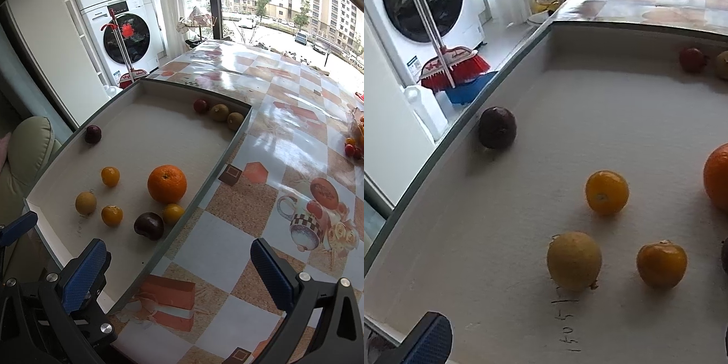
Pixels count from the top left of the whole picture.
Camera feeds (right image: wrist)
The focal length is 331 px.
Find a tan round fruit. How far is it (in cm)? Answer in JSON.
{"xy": [574, 260], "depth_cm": 14.3}
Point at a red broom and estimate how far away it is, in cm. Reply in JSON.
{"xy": [455, 63], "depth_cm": 109.3}
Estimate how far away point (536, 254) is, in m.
0.17
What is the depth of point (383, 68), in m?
0.72
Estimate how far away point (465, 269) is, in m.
0.17
